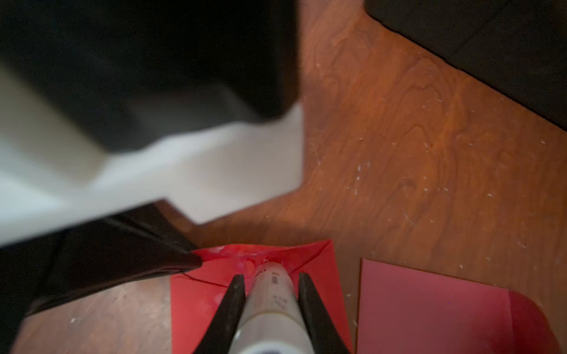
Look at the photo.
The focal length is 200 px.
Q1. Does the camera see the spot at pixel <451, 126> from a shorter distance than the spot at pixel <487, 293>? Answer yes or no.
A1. no

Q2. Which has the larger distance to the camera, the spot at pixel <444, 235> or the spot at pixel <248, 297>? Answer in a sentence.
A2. In terms of distance to the camera, between the spot at pixel <444, 235> and the spot at pixel <248, 297> the larger belongs to the spot at pixel <444, 235>.

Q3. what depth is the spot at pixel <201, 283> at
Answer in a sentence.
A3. The camera is separated from the spot at pixel <201, 283> by 5.0 inches.

